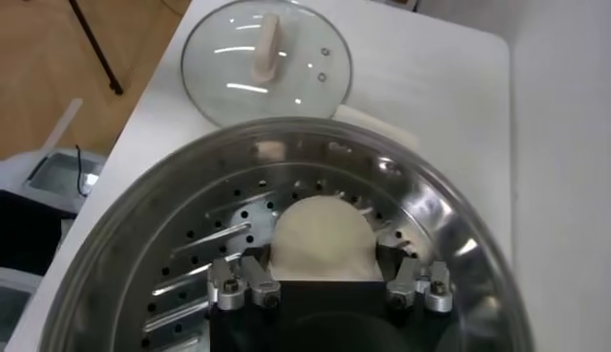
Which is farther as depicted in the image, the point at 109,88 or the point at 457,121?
the point at 109,88

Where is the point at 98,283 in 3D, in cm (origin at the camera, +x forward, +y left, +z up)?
(21.0, 14.1, -6.9)

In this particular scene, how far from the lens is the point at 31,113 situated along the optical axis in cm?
126.4

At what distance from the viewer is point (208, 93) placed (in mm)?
498

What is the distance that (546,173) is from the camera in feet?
1.445

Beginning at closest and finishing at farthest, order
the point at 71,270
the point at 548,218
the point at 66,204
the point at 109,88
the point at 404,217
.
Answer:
the point at 71,270
the point at 404,217
the point at 548,218
the point at 66,204
the point at 109,88

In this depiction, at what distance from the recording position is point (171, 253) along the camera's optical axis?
0.267 m

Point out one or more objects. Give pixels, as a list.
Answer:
- baozi [320, 237]

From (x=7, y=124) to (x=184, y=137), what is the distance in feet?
4.168

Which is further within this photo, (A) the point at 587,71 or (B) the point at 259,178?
(A) the point at 587,71

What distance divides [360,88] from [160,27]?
1352 millimetres

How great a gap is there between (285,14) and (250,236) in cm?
44.7

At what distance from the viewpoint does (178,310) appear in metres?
0.252

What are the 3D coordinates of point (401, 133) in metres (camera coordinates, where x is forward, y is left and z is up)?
(0.276, -0.080, 0.040)

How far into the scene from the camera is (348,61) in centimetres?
54.5

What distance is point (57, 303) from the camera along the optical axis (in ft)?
0.607

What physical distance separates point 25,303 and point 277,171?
3.039 ft

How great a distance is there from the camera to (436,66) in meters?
0.571
